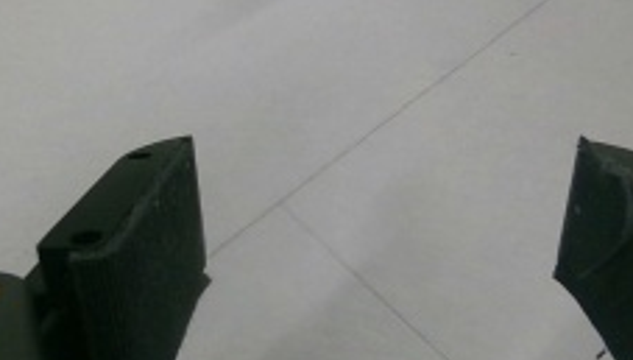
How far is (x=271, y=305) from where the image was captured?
14.9 cm

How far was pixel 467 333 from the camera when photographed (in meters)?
0.145

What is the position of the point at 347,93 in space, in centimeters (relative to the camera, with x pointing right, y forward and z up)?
(1.0, 18.9, 2.6)

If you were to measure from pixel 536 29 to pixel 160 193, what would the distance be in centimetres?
15.6

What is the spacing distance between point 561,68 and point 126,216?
0.517 ft

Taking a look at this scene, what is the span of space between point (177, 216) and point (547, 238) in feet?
0.339

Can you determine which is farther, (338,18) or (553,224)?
(338,18)

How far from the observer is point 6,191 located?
0.166 m

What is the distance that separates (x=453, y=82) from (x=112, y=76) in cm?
10.5

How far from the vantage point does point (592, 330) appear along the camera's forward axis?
0.477ft

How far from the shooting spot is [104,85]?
0.619ft

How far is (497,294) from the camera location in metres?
0.151

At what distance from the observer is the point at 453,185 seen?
0.557 feet

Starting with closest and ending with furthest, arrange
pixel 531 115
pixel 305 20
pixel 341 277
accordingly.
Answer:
pixel 341 277, pixel 531 115, pixel 305 20

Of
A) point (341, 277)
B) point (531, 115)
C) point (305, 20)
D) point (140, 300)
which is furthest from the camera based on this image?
point (305, 20)

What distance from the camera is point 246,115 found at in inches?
7.20

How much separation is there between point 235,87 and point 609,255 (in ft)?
0.407

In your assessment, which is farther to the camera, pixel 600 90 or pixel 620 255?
pixel 600 90

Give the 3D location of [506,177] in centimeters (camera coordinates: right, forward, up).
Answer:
(5.4, 17.1, 0.1)

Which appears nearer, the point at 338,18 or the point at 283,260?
the point at 283,260

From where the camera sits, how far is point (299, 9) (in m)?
0.209

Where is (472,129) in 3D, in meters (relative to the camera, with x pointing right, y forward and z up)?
(0.047, 0.181, 0.015)
